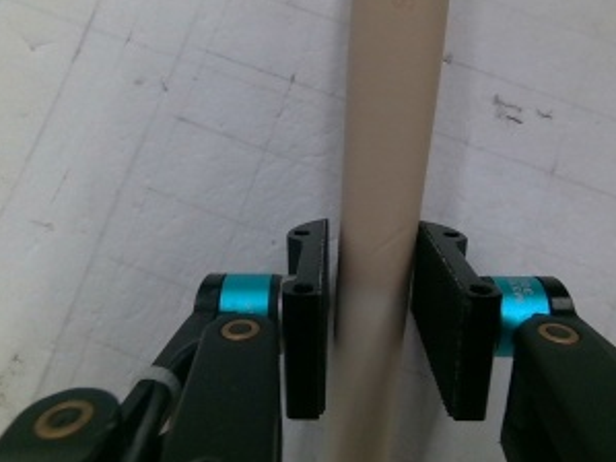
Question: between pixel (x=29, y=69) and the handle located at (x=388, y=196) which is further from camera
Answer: Pixel (x=29, y=69), I'd say.

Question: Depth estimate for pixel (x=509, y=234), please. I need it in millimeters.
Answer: Its depth is about 110 mm.

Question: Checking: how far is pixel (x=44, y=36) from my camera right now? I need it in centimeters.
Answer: The depth is 12 cm.

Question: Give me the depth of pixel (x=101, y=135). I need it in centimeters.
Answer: It's roughly 12 cm from the lens.

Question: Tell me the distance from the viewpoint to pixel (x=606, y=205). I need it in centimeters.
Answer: It's roughly 11 cm from the lens.

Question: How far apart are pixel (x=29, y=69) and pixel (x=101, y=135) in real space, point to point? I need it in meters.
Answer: That's roughly 0.03 m.

